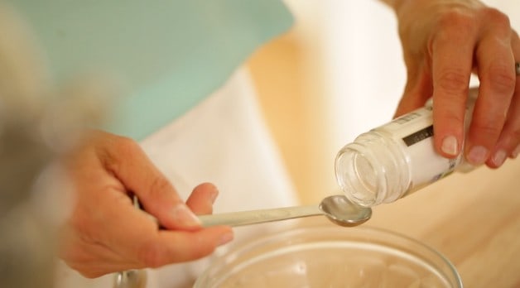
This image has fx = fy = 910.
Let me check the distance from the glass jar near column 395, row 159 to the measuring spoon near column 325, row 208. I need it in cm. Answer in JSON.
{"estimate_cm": 8.5}
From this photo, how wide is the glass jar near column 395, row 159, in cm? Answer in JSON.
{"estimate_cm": 4.2}
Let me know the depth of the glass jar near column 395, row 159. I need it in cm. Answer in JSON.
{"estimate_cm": 51.2}
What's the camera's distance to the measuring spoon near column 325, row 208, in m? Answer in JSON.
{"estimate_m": 0.583}
